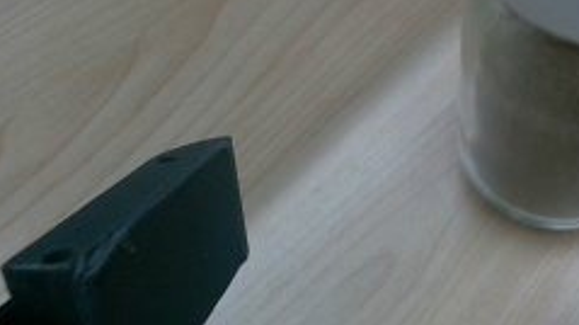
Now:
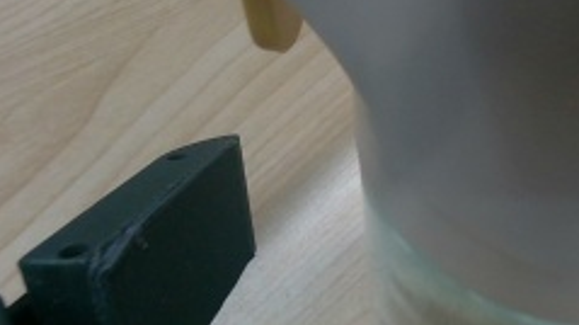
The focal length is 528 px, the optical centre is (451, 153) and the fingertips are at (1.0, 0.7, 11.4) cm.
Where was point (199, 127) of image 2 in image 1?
[299, 33]
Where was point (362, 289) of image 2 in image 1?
[449, 149]
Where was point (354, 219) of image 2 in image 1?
[446, 89]
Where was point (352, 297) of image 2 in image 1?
[441, 156]
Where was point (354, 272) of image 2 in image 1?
[438, 137]
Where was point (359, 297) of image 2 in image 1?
[447, 155]
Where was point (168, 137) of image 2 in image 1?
[274, 41]
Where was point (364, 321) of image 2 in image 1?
[452, 173]
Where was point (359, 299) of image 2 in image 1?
[447, 157]
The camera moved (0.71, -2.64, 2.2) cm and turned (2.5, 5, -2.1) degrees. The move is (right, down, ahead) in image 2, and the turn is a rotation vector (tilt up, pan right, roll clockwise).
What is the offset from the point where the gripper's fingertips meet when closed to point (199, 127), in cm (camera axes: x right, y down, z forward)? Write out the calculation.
Same point in image 1: (299, 33)
Lens distortion: small
Corrected for the turn = (299, 33) rotated by (-2.5, -5, 2.1) degrees = (254, 47)
Shift in y = 47 - 127 = -80 px
Pixels from centre = 47 - 153 = -106 px
Depth = (focal length * move down - pixels from centre * move ahead) / shift = (528 * (-2.64) - (-106) * 2.2) / (-80) = (-1393.92 - (-233.2)) / (-80) = -1160.72 / (-80) = 14.5 cm
Right of the camera = (x - centre x) * depth / focal length = (199 - 451) * 14.5 / 528 = -6.9 cm
Down from the camera = (y - centre y) * depth / focal length = (127 - 153) * 14.5 / 528 = -0.7 cm
Offset = (right, down, depth) - fingertips = (-6.9, -0.7, 14.5) - (1.0, 0.7, 11.4) = (-7.9, -1.4, 3.1) cm
Between the fingers? no
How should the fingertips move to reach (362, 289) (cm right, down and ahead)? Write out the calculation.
Same point in image 1: (449, 149)
Lens distortion: small
Corrected for the turn = (449, 149) rotated by (-2.5, -5, 2.1) degrees = (403, 171)
Shift in y = 171 - 289 = -118 px
Pixels from centre = 171 - 153 = 18 px
Depth = (focal length * move down - pixels from centre * move ahead) / shift = (528 * (-2.64) - 18 * 2.2) / (-118) = (-1393.92 - 39.6) / (-118) = -1433.52 / (-118) = 12.1 cm
Right of the camera = (x - centre x) * depth / focal length = (362 - 451) * 12.1 / 528 = -2.0 cm
Down from the camera = (y - centre y) * depth / focal length = (289 - 153) * 12.1 / 528 = 3.1 cm
Offset = (right, down, depth) - fingertips = (-2.0, 3.1, 12.1) - (1.0, 0.7, 11.4) = (-3.0, 2.4, 0.7) cm
Between the fingers? no
